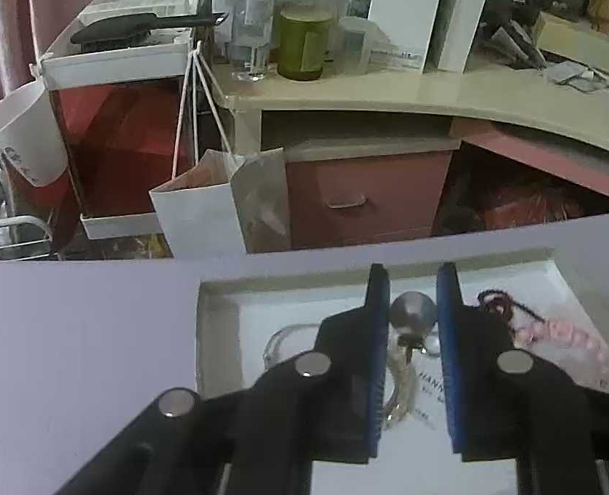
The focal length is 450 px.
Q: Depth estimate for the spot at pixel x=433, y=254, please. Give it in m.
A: 0.374
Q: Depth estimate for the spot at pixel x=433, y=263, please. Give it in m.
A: 0.337
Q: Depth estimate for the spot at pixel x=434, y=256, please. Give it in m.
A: 0.372
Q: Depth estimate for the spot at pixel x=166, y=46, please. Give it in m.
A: 0.480
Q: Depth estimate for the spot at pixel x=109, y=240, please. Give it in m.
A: 0.676
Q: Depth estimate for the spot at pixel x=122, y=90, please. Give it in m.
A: 0.658
